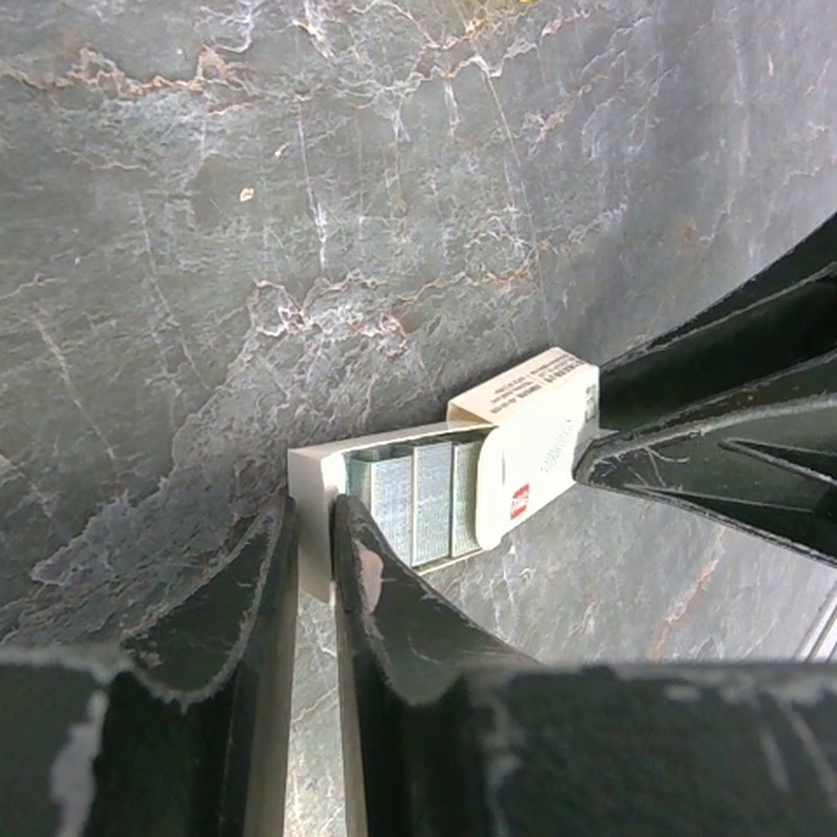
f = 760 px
So is the small white staple box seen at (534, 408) left of the fingers, or right of them?
right

Along the gripper's forward direction, how far do the fingertips have left to the small white staple box?
38 mm

